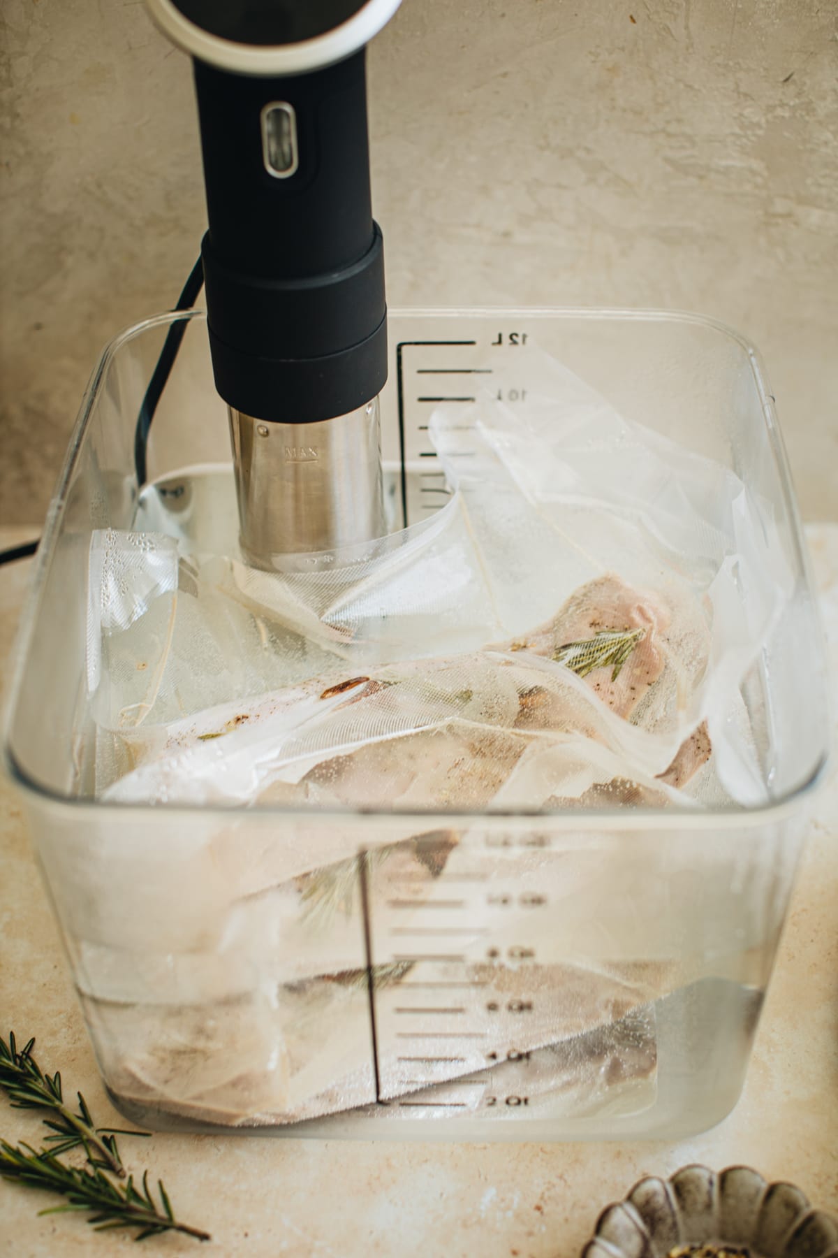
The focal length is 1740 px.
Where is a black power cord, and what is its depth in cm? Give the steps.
Pixel: (165, 369)
Edges: (137, 484), (200, 258)
Size in pixels = √((200 - 137)² + (484 - 258)²) = 235 px
Actual size ≈ 10.0 cm
Distance = focal length × actual size / size in pixels = 1740 × 10.0 / 235 = 74.0 cm
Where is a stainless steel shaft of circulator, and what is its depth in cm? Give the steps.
Pixel: (306, 483)
Edges: (239, 520), (380, 446)
Size in pixels = √((380 - 239)² + (520 - 446)²) = 159 px
Actual size ≈ 6.3 cm
Distance = focal length × actual size / size in pixels = 1740 × 6.3 / 159 = 68.9 cm
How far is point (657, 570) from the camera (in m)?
0.707
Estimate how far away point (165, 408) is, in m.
0.754
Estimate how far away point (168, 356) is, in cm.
72.8
